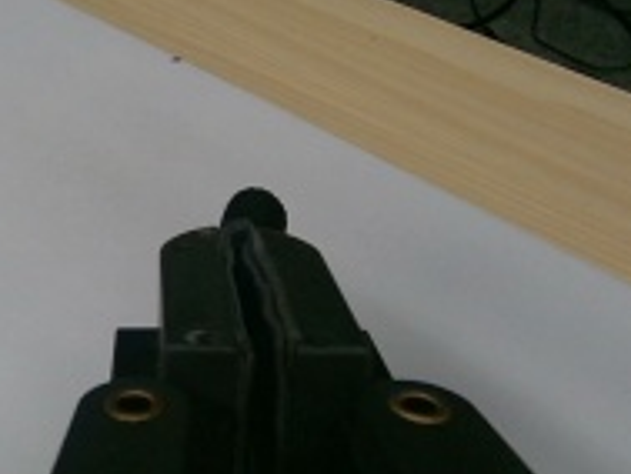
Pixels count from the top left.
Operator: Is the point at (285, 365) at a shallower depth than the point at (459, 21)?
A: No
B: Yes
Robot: B
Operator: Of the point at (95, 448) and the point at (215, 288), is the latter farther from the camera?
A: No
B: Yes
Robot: B
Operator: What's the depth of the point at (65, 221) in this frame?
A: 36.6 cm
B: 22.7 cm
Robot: B
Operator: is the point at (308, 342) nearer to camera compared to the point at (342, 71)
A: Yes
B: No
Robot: A
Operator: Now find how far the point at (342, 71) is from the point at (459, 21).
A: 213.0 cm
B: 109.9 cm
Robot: B
